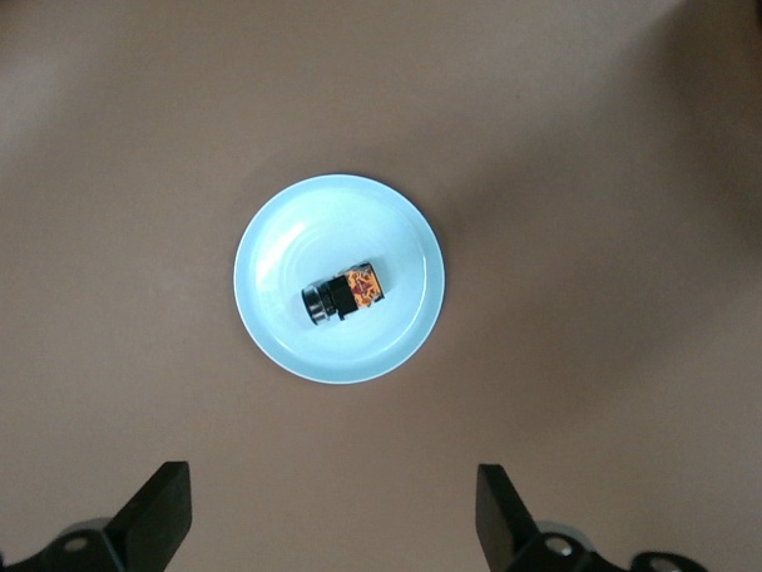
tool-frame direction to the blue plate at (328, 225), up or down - up
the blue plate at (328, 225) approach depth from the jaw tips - 275 mm
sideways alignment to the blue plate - 22 mm to the left
